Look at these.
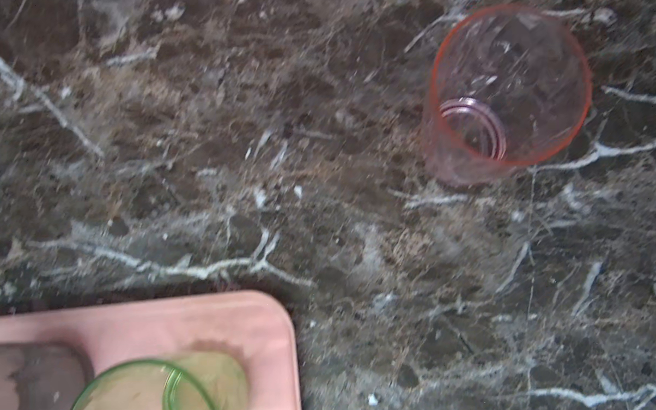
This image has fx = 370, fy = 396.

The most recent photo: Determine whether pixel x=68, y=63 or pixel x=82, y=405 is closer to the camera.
Pixel x=82, y=405, by the look of it.

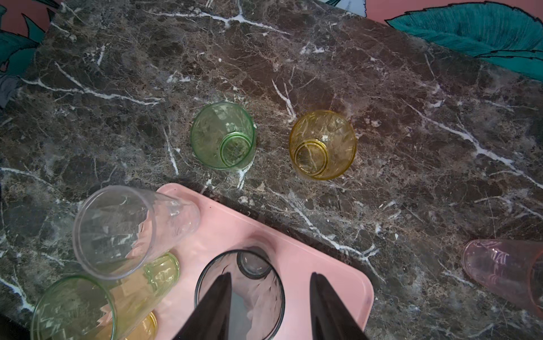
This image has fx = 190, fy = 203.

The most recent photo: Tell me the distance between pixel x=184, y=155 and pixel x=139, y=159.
Roughly 0.084 m.

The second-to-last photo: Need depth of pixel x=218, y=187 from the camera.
I'd say 0.296 m.

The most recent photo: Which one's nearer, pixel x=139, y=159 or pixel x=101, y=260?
Pixel x=101, y=260 is in front.

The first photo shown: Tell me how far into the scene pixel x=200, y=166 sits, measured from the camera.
Pixel x=200, y=166 sits about 0.300 m away.

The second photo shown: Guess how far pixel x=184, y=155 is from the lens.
About 0.340 m.

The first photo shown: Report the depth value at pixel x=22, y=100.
Looks like 0.319 m.

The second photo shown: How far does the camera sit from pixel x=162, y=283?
0.261 m or so.

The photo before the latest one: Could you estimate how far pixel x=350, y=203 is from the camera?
The camera is 0.288 m from pixel x=350, y=203.

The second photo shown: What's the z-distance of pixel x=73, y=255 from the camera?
Its depth is about 0.331 m.

